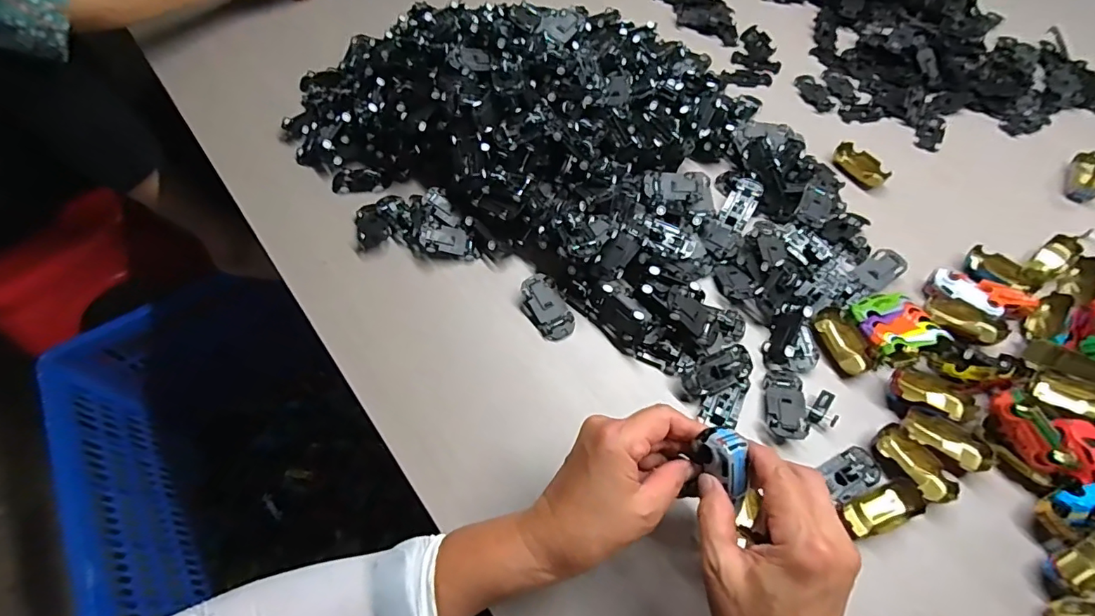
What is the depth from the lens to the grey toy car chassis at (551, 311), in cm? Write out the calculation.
Opposite edges: (525, 279), (565, 338)
Actual span across the line of sight ≈ 6.8 cm
Span in the image = √((565 - 525)² + (338 - 279)²) = 71 px
Focal length ≈ 500 px
Depth = focal length × actual span / span in the image = 500 × 6.8 / 71 = 47.9 cm
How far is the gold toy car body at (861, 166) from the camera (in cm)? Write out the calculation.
Opposite edges: (836, 147), (883, 184)
Actual span across the line of sight ≈ 6.9 cm
Span in the image = √((883 - 836)² + (184 - 147)²) = 60 px
Depth = focal length × actual span / span in the image = 500 × 6.9 / 60 = 57.5 cm
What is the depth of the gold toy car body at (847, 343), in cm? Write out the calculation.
Opposite edges: (821, 311), (863, 373)
Actual span across the line of sight ≈ 6.9 cm
Span in the image = √((863 - 821)² + (373 - 311)²) = 75 px
Depth = focal length × actual span / span in the image = 500 × 6.9 / 75 = 46.0 cm
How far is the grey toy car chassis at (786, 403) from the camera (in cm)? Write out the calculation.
Opposite edges: (769, 371), (782, 444)
Actual span across the line of sight ≈ 6.3 cm
Span in the image = √((782 - 769)² + (444 - 371)²) = 74 px
Depth = focal length × actual span / span in the image = 500 × 6.3 / 74 = 42.6 cm
